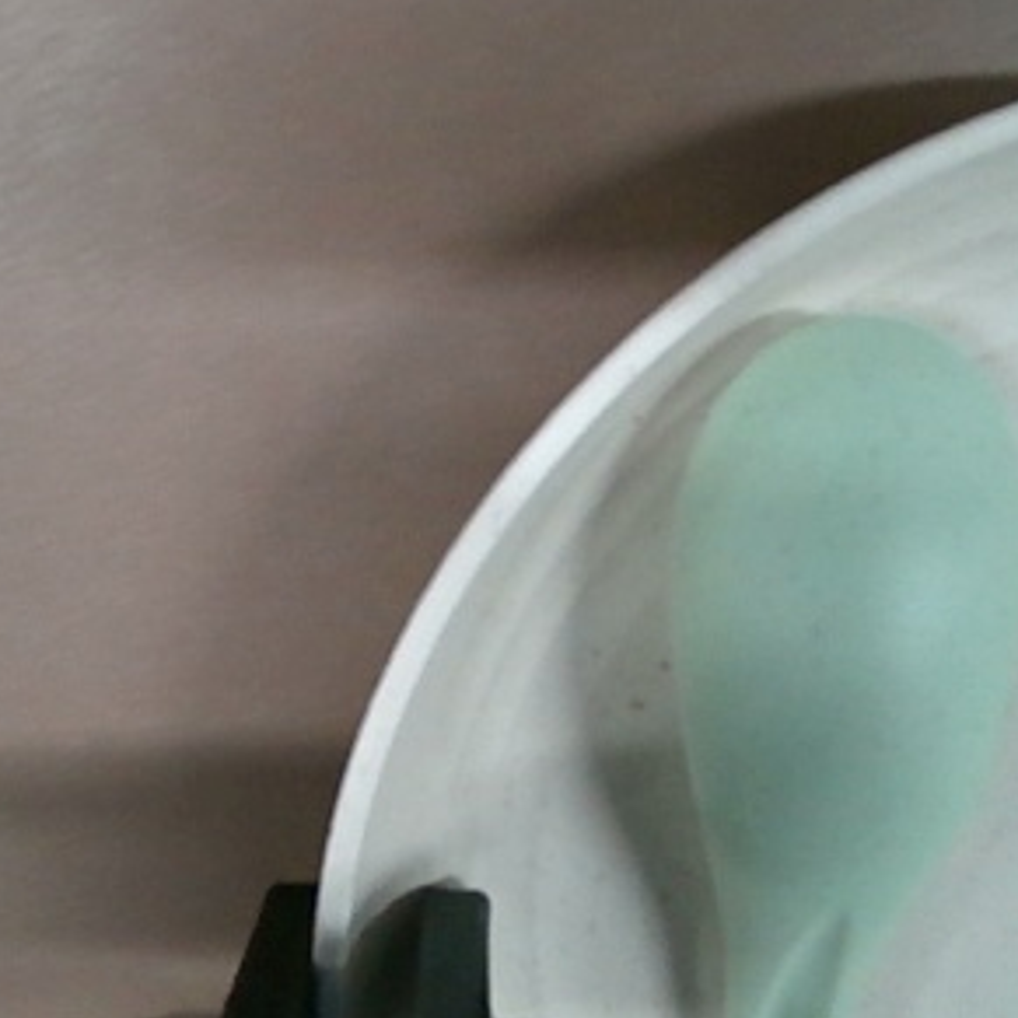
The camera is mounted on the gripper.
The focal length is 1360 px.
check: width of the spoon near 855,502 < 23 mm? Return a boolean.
false
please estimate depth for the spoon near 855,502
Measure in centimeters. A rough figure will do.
15 cm, roughly.
